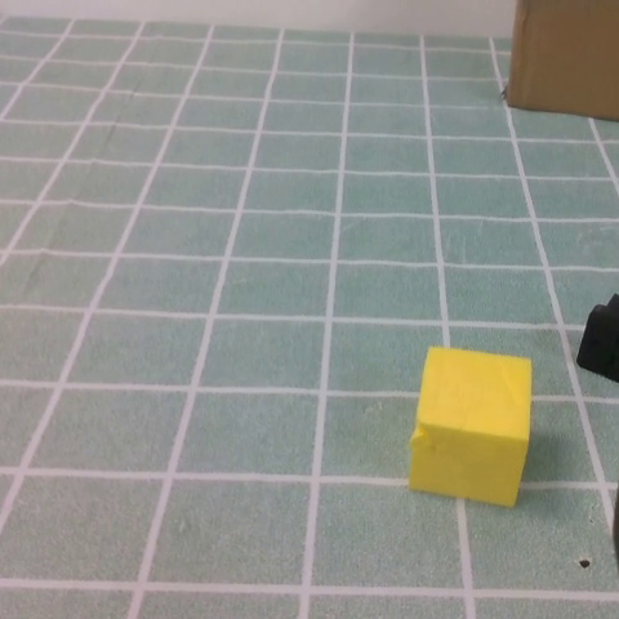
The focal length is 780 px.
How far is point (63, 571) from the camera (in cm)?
23.5
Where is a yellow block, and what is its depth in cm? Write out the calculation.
Location: (472, 426)
Edge pixels: (459, 497), (486, 352)
Apparent size = √((486 − 459)² + (497 − 352)²) = 147 px
Real size ≈ 4.8 cm
Distance = focal length × real size ÷ apparent size = 780 × 4.8 ÷ 147 = 25.5 cm
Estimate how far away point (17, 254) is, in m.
0.351
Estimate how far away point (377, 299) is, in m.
0.335
